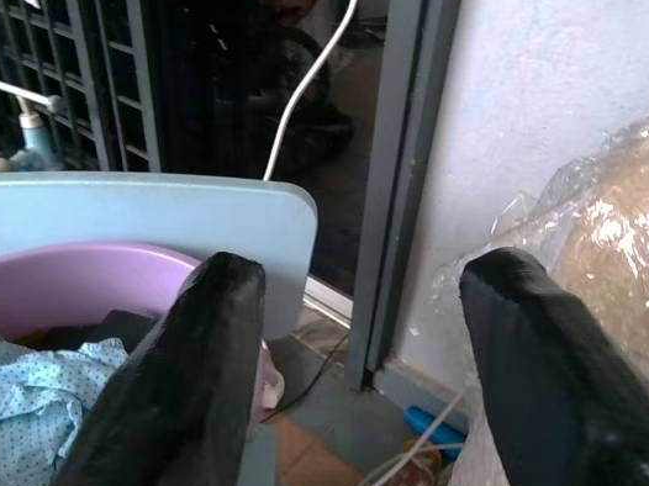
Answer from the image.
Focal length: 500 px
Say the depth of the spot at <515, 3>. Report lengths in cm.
approximately 66.3 centimetres
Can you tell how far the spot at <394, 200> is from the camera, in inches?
approximately 33.9 inches
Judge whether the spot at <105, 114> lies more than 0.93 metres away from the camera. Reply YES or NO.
YES
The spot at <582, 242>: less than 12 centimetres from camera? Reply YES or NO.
NO
